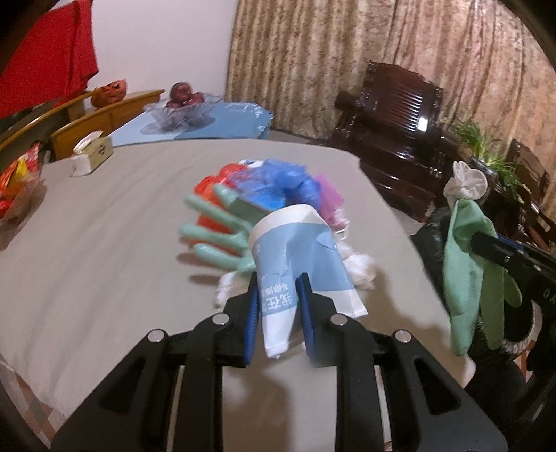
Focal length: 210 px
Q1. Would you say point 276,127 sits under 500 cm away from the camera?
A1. yes

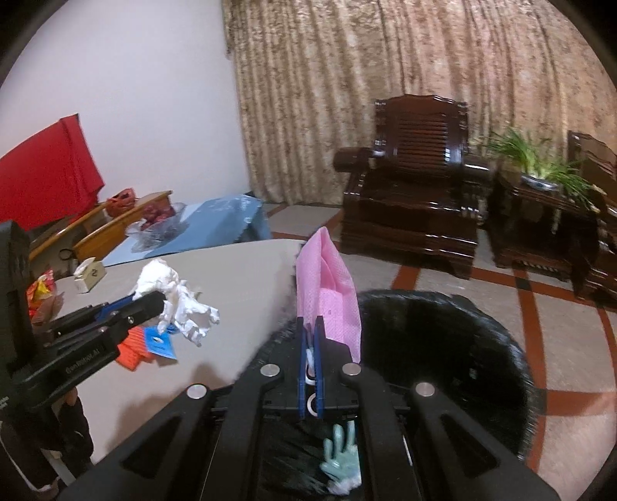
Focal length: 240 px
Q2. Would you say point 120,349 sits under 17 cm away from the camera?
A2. no

